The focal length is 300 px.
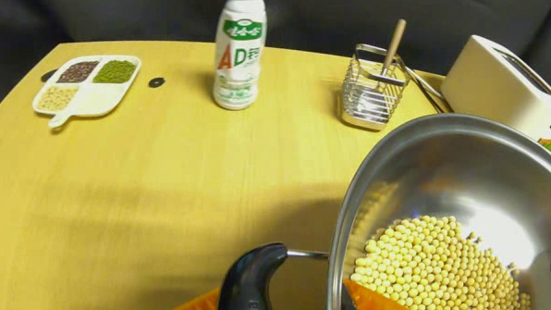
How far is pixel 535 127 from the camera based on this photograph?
33.3 centimetres

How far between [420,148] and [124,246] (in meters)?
0.283

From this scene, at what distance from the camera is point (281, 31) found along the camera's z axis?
60.7cm

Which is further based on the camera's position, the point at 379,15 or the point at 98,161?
the point at 379,15

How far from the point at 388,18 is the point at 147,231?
0.696 m

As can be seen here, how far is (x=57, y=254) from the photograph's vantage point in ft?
0.736

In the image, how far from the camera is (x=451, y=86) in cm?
51.4

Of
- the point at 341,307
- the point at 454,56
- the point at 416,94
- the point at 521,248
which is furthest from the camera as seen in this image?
the point at 454,56

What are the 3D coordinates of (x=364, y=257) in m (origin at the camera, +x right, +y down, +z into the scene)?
(0.064, 0.085, 0.196)

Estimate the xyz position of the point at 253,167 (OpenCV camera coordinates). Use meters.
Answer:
(-0.026, 0.017, 0.357)

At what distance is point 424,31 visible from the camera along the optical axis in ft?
2.092

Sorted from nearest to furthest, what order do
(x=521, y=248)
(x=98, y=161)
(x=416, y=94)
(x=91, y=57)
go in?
(x=521, y=248) < (x=98, y=161) < (x=91, y=57) < (x=416, y=94)

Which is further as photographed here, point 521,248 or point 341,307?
point 521,248

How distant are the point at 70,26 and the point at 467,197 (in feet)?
2.521

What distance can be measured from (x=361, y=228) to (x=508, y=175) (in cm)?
17.1

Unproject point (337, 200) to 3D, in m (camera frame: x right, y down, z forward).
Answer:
(0.074, 0.061, 0.341)

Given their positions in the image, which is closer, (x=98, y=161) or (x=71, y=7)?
(x=98, y=161)

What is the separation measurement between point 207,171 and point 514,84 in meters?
0.474

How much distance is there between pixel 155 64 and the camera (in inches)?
19.03

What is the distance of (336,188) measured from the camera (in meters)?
0.353

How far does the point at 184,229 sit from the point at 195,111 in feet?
0.661

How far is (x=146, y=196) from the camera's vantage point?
0.300 meters

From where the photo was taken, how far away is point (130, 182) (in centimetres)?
30.8
